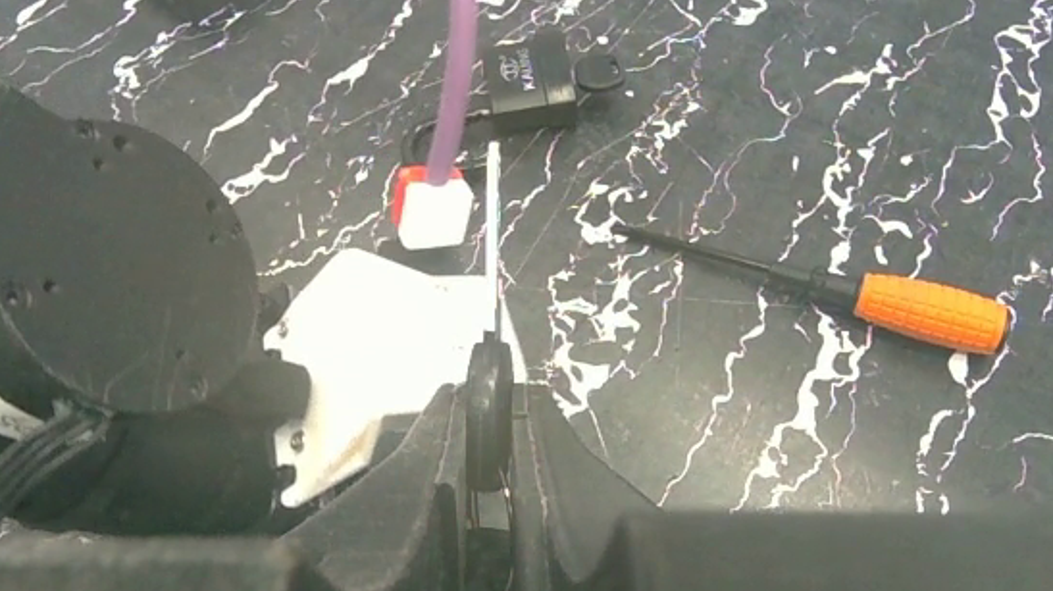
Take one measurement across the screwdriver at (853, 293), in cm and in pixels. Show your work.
True span ≈ 18.2 cm
Edges: (617, 234), (1005, 331)
Apparent span = √((1005 − 617)² + (331 − 234)²) = 400 px
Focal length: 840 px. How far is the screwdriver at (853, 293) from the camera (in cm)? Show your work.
Distance = focal length × true span / apparent span = 840 × 18.2 / 400 = 38.2 cm
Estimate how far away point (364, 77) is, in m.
0.508
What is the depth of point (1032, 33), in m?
0.496
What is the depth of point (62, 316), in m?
0.150
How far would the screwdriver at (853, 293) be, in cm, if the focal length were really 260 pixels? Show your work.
Distance = focal length × true span / apparent span = 260 × 18.2 / 400 = 11.8 cm
